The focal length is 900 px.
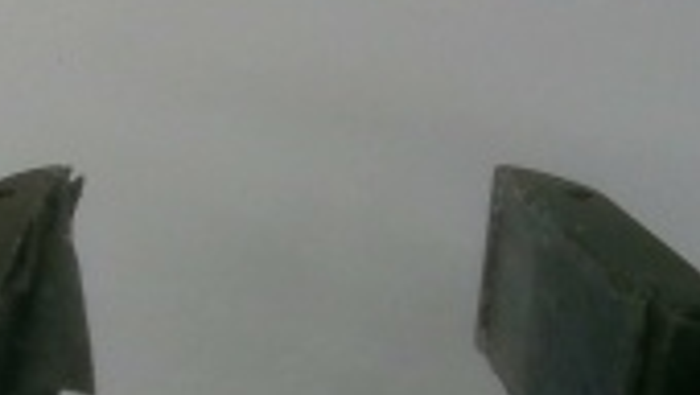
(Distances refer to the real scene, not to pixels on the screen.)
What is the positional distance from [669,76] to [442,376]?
88 mm

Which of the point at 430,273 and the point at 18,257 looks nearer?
the point at 18,257

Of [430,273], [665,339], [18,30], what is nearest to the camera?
[665,339]

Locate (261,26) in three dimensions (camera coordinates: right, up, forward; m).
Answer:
(-0.022, 0.041, 0.216)

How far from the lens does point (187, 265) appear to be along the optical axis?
0.18 meters

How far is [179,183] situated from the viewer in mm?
192

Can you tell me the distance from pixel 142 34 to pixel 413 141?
71 millimetres

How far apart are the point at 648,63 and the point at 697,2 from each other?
0.02 metres

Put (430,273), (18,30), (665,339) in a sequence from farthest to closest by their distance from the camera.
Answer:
(18,30) > (430,273) > (665,339)

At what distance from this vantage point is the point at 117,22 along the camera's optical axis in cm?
21.5

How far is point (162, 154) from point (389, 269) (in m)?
0.06

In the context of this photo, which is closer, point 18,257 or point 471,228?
point 18,257

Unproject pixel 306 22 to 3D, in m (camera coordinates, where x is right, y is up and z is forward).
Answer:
(-0.011, 0.042, 0.216)

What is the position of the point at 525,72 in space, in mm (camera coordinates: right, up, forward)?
(38, 28, 210)

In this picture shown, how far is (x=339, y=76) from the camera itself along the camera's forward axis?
0.21 metres

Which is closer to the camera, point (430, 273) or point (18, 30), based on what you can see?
point (430, 273)

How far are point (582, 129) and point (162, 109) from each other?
0.302 ft

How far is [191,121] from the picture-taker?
0.659 feet

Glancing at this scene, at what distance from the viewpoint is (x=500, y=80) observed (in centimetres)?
20.9

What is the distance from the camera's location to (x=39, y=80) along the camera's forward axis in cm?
20.5

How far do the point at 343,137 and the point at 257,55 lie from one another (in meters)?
0.03

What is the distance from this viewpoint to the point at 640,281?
8.1 cm

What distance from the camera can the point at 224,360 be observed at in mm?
172
